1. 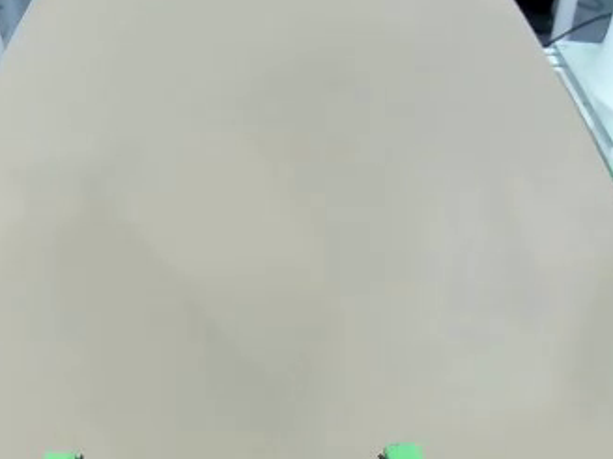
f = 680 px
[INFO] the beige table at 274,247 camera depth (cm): 49.5
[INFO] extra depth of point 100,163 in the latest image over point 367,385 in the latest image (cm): 14.7
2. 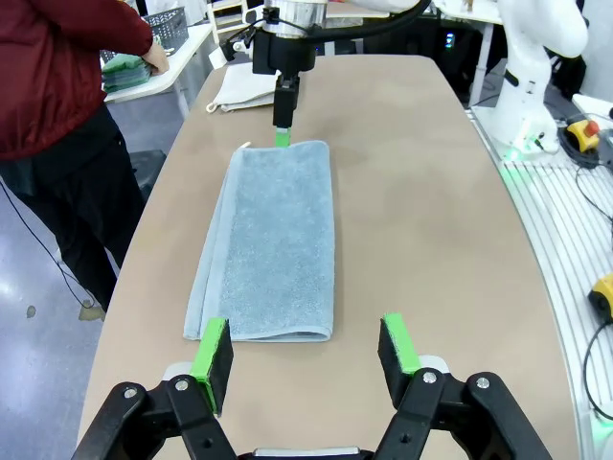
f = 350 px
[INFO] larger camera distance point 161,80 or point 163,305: point 161,80
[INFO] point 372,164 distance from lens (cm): 55.2
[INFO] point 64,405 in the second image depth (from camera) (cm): 112.9
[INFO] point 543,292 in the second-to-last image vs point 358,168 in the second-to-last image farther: point 358,168 in the second-to-last image
